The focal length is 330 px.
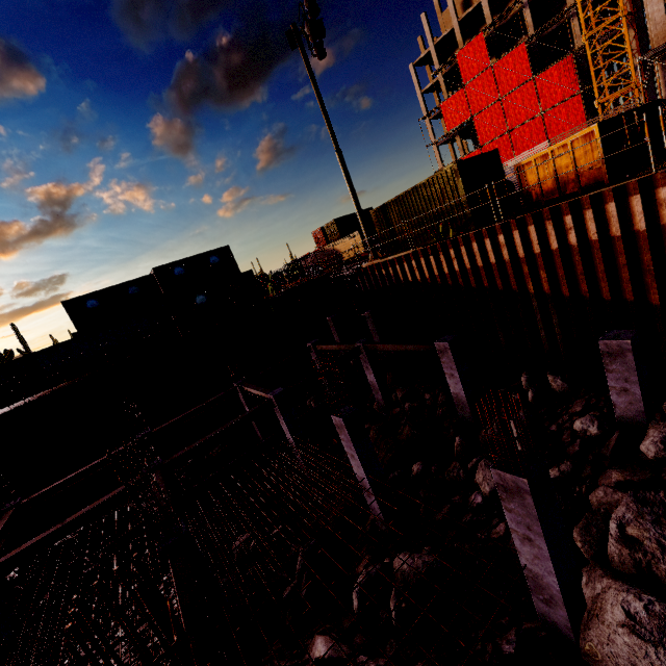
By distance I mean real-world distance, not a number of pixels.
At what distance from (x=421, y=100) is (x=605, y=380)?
55733 millimetres

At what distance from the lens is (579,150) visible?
32.0ft

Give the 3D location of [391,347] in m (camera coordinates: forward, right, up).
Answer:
(14.77, 2.61, -0.62)

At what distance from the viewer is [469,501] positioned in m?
10.1

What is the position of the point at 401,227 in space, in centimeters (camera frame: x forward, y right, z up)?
(1638, 335, 519)

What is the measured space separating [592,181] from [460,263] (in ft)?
14.8

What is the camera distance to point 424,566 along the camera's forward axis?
8195 mm

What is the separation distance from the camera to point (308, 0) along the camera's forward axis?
45.5 ft

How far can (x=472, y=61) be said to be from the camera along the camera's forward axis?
140 feet

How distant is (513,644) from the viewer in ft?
21.0

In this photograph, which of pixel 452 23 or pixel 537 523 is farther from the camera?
pixel 452 23

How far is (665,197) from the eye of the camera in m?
7.91

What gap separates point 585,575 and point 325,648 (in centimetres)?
568

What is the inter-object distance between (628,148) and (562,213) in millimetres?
1935

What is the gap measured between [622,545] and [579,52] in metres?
50.0

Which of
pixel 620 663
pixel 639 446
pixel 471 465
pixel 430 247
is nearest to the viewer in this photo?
pixel 620 663

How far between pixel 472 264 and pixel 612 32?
42390mm

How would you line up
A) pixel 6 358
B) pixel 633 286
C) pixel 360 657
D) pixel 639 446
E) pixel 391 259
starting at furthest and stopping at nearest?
pixel 6 358 → pixel 391 259 → pixel 633 286 → pixel 639 446 → pixel 360 657

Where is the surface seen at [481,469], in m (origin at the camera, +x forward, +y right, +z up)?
(10.26, 4.57, -4.22)

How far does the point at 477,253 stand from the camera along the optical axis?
1216cm

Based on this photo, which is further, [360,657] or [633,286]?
[633,286]

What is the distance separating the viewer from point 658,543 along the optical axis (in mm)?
5801

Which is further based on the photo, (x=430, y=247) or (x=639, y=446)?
(x=430, y=247)
